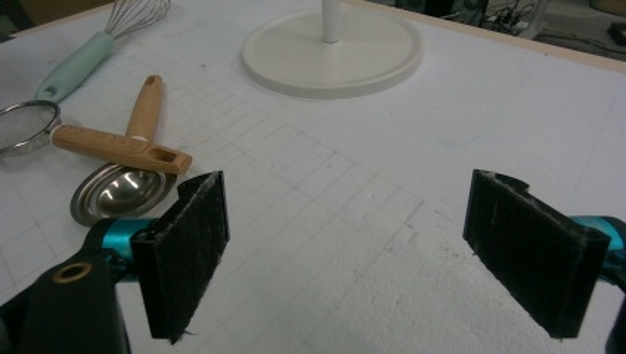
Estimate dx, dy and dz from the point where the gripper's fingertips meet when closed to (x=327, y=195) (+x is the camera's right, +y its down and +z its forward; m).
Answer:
(0.001, 0.007, 0.116)

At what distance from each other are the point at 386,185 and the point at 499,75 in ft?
0.630

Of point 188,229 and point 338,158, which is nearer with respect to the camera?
point 188,229

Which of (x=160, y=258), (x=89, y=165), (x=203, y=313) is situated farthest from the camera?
(x=89, y=165)

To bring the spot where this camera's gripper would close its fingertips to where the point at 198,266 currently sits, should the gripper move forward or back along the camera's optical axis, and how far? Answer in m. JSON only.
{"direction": "back", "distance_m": 0.033}

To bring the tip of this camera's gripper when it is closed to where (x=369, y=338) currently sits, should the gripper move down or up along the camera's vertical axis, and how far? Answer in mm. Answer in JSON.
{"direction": "down", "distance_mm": 76}

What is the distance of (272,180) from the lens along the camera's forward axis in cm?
24.1

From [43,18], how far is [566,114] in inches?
79.12

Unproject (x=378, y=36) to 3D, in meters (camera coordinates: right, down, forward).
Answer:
(0.076, -0.163, 0.371)

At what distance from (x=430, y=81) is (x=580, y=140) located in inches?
5.28

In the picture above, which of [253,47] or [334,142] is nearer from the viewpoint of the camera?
[334,142]

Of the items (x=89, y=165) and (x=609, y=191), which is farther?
(x=89, y=165)

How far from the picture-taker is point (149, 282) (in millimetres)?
64

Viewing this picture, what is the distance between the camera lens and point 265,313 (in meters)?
0.175

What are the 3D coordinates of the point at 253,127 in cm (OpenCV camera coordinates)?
(-5.4, -4.3, 28.7)

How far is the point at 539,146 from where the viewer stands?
0.814ft

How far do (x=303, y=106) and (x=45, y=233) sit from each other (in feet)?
0.727

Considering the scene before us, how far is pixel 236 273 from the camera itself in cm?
19.2

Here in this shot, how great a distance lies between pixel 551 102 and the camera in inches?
11.23

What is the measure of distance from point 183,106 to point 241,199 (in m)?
0.143

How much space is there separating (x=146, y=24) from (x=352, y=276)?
0.487 m

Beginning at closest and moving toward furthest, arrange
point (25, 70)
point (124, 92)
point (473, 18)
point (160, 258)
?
point (160, 258) < point (124, 92) < point (25, 70) < point (473, 18)

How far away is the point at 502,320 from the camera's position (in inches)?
6.46

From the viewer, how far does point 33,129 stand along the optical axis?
297mm

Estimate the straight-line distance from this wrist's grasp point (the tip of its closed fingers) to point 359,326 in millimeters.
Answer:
92

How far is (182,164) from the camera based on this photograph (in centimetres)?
22.5

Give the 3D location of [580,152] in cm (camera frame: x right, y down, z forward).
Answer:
(20.3, -1.8, 24.1)
